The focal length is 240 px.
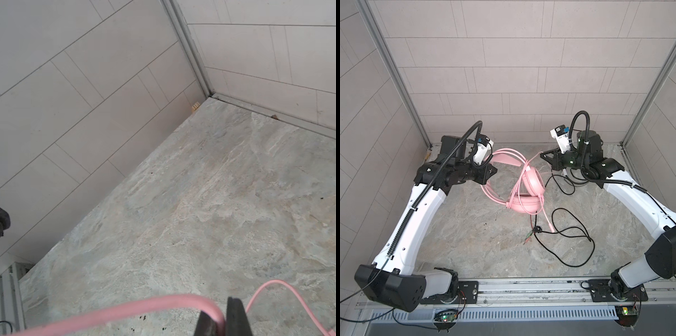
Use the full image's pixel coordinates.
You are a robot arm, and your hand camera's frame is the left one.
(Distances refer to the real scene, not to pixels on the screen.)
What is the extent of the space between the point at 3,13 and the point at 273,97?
59.2cm

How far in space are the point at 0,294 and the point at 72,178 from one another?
309 millimetres

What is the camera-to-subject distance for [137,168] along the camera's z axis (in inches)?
28.78

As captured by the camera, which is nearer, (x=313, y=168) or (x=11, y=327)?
(x=313, y=168)

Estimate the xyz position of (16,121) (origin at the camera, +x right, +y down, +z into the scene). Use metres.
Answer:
(-0.327, -0.097, 0.641)

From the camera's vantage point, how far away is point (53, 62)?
63.1 centimetres

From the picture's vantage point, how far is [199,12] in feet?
2.022

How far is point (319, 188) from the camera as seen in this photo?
39.6 centimetres

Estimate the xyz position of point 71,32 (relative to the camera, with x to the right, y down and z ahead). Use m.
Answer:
(-0.207, -0.288, 0.624)

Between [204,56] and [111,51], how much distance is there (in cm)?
25.8

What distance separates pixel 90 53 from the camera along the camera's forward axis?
25.76 inches

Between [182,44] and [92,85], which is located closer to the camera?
[92,85]

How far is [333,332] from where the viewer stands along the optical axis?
27.0cm

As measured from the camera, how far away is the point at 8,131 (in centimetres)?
64.0

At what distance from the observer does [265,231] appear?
1.333ft

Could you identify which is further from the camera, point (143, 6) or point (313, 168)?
point (143, 6)

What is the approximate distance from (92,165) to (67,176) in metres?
0.067

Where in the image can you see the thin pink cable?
[115,313]
